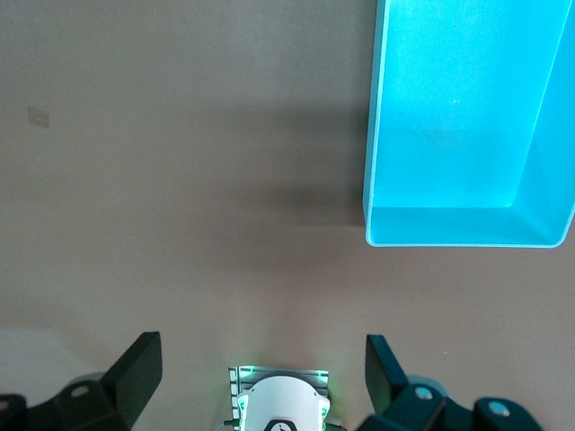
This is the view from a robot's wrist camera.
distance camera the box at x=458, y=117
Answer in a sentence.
The box at x=458, y=117 has a depth from the camera of 46 cm.
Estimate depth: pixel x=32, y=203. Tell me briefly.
The camera's distance to pixel x=32, y=203 comes out to 54 cm.
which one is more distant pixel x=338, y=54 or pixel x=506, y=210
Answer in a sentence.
Of pixel x=338, y=54 and pixel x=506, y=210, the one with the larger depth is pixel x=506, y=210.
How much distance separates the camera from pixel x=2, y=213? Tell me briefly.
The scene depth at pixel x=2, y=213 is 55 cm.
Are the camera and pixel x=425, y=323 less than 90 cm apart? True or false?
true
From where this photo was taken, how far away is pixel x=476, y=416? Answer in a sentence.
From where the picture was taken, pixel x=476, y=416 is about 10 cm away.
